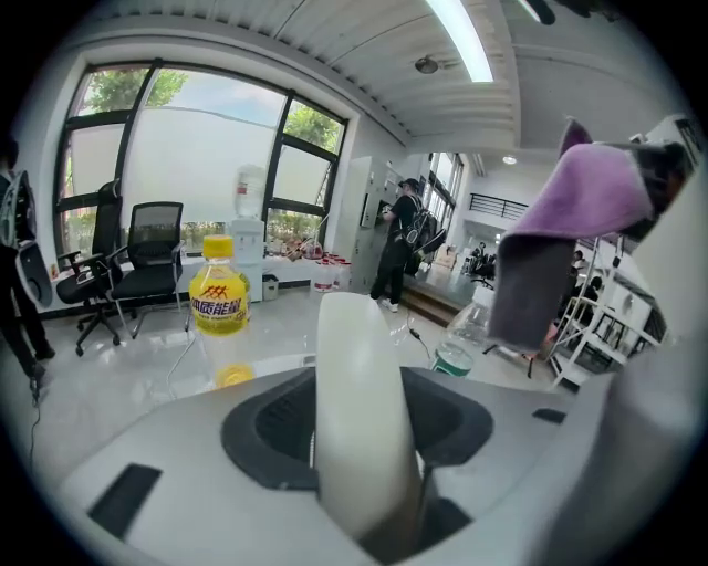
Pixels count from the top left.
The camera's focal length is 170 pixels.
Given the surface at (294, 236) and the surface at (298, 334), return the one closer to the camera. -> the surface at (298, 334)
I'm wondering how far the surface at (294, 236) is from the surface at (232, 164). -> 1.27 metres
Can you tell how far the surface at (310, 197) is from the camera? -> 2.30 metres
Which has the larger depth value, the surface at (232, 164) or the surface at (339, 138)? -> the surface at (339, 138)
Could you tell me how far apart the surface at (339, 138) and the surface at (298, 334) really are? -> 2.84 metres
What's the distance from my viewpoint to the surface at (300, 236)? -> 2.41 metres
I'd like to know the distance between the surface at (310, 197) and the surface at (314, 241). -> 0.71 metres
From where this photo was taken, how far away is the surface at (314, 241)? -> 2.31 metres
